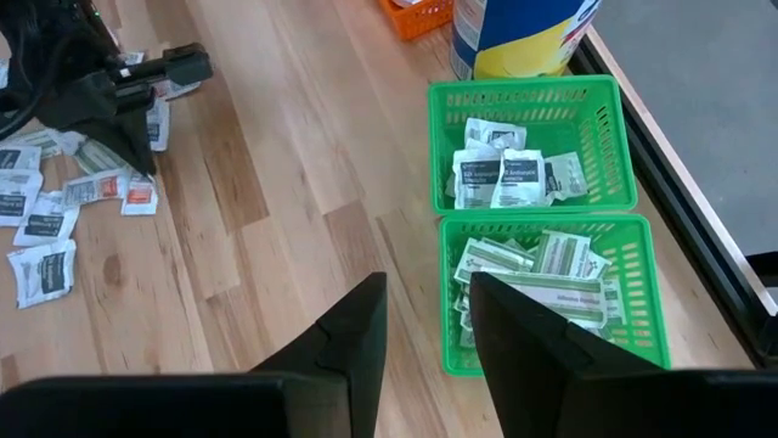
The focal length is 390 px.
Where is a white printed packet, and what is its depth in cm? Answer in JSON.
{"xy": [41, 263], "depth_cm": 35.8}
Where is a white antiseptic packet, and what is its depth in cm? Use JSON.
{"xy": [477, 159], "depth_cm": 33.8}
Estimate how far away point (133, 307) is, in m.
0.35
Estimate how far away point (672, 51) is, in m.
1.32
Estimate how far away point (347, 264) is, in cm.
34.7
